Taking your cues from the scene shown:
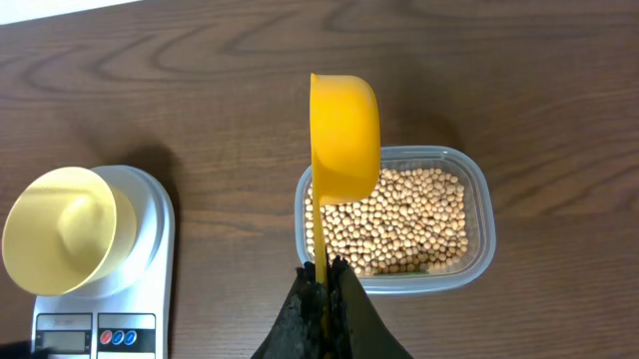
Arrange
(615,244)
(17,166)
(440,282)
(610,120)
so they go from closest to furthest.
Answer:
(440,282), (615,244), (610,120), (17,166)

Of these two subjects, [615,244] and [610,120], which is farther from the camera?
[610,120]

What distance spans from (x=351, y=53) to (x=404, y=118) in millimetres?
107

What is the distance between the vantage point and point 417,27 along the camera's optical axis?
0.39 meters

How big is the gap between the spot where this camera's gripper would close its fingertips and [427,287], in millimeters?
189

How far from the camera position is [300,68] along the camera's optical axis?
1.312 feet

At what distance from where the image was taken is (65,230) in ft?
1.12

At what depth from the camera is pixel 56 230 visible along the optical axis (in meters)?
0.34

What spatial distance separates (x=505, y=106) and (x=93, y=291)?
47.7 centimetres

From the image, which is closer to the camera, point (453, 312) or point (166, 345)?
point (453, 312)

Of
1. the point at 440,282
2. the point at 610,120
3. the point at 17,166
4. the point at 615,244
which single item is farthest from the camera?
the point at 17,166

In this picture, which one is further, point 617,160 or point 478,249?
point 617,160

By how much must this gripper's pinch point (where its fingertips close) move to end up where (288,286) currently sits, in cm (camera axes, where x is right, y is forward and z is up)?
(-2.9, 24.2, -7.9)

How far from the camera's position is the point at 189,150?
1.291 feet

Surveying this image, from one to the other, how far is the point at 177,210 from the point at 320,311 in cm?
34.4

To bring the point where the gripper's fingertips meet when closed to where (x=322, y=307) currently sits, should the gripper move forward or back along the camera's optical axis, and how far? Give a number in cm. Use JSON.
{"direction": "back", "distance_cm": 1.9}

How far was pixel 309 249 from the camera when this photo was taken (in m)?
0.27

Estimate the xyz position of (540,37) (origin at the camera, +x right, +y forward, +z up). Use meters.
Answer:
(0.257, 0.367, 0.161)

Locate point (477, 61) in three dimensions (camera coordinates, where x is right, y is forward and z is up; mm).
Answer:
(185, 369, 134)

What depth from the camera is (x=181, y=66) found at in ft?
1.40

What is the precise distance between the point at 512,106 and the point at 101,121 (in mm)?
504

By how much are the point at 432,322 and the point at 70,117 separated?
512 millimetres

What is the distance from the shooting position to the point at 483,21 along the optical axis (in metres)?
0.38

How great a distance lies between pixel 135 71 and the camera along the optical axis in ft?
1.43

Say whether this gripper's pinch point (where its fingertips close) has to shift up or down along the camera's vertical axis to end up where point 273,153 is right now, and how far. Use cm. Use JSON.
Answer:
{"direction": "up", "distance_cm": 6.3}

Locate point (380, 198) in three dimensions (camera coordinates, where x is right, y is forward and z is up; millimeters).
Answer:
(57, 287, -19)

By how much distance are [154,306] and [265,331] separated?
4.60 inches
